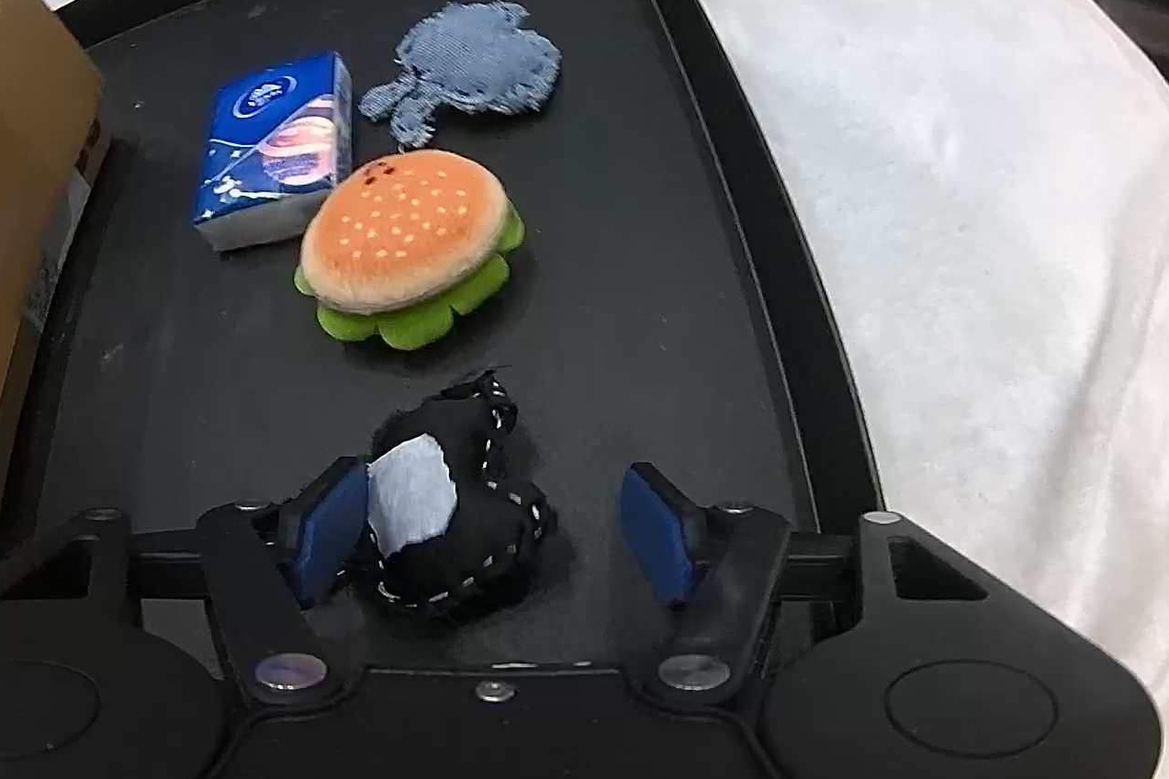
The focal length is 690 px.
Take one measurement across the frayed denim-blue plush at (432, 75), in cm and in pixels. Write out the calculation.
Physical span: about 7.4 cm
Endpoints: (360, 98), (550, 40)
Span in the image = sqrt((550 - 360)^2 + (98 - 40)^2) = 199 px
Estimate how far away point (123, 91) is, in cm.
30.2
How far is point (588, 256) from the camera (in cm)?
19.8
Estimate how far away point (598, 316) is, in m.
0.186
